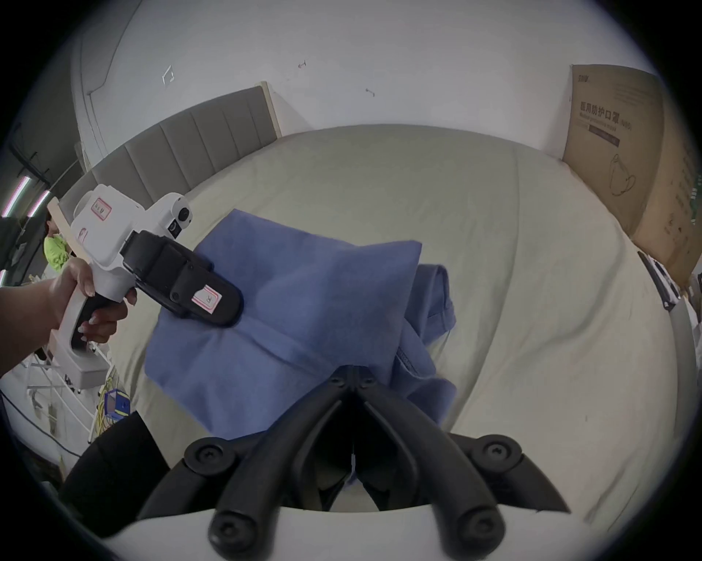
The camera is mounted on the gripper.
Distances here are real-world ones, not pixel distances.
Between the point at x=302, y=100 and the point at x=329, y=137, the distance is 482 mm.
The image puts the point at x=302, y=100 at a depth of 818 mm.
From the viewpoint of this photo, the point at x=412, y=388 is 108 mm away.
